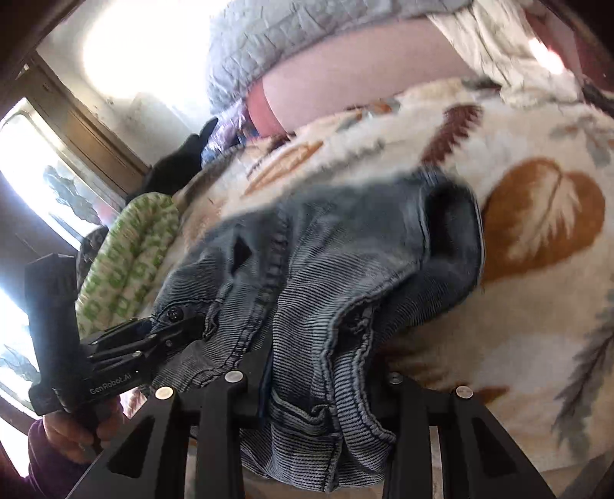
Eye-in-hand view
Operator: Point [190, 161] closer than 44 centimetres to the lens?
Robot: Nope.
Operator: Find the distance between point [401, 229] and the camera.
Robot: 11.4 centimetres.
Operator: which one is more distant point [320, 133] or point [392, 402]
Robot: Point [320, 133].
